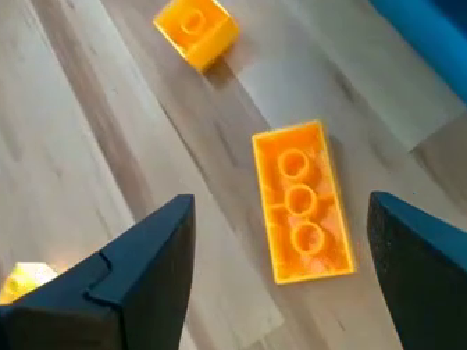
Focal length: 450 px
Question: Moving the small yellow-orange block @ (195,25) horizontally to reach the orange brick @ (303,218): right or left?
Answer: Right.

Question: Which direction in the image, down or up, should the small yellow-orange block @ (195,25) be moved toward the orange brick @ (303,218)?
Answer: Down.

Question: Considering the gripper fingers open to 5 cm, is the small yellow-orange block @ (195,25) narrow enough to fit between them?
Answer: Yes.

